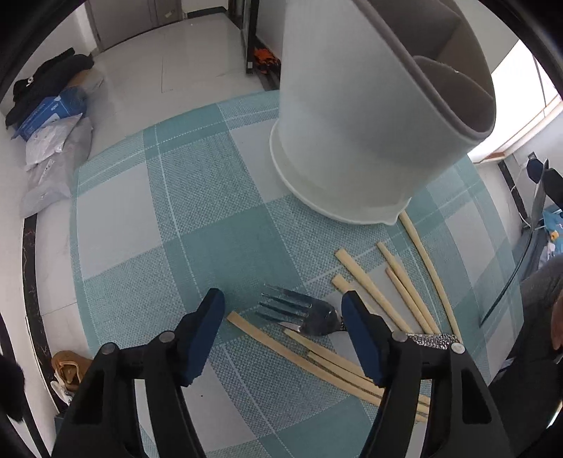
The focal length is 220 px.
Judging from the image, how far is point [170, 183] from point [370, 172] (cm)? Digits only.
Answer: 12.8
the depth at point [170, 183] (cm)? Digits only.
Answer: 13.6
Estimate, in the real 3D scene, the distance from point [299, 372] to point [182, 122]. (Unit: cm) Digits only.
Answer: 20.9
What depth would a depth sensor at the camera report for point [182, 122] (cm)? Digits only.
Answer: 15.3
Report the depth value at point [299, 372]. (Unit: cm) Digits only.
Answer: 11.2
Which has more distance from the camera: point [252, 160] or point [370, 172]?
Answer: point [252, 160]
